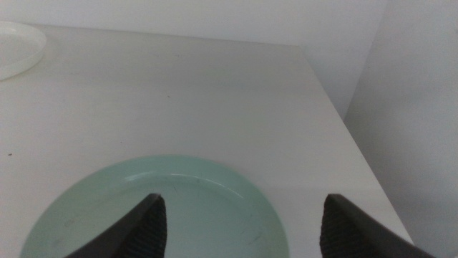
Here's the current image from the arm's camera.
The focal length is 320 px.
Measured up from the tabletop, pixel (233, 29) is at 19 millimetres.
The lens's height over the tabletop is 225 millimetres.
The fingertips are 131 millimetres off the tabletop.
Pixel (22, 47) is 0 millimetres above the tabletop.
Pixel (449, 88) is 46 millimetres above the tabletop.
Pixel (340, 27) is 40 millimetres above the tabletop.
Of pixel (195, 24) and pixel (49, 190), pixel (195, 24) is higher.
